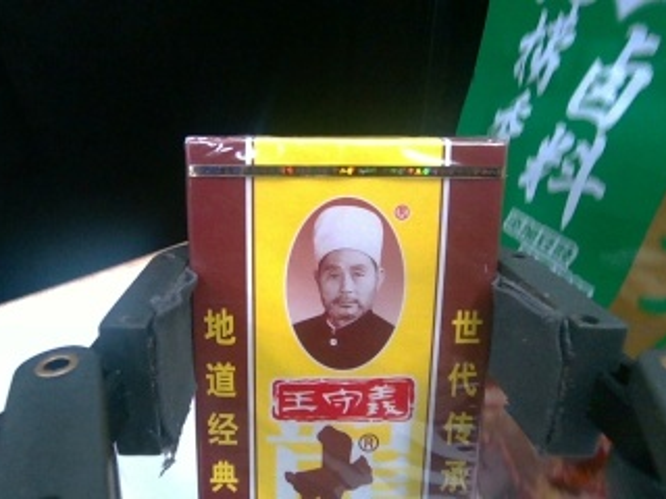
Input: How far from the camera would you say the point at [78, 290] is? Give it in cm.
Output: approximately 32.7 cm
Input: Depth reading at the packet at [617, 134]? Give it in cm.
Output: approximately 12.2 cm
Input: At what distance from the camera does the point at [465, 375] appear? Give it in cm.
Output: approximately 9.1 cm
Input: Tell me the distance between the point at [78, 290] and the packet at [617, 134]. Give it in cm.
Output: approximately 34.1 cm
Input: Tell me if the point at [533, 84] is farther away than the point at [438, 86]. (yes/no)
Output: no
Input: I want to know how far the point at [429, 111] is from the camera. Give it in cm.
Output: approximately 130.4 cm
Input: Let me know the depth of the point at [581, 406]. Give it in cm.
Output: approximately 7.1 cm
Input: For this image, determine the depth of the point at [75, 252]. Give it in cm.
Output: approximately 108.0 cm
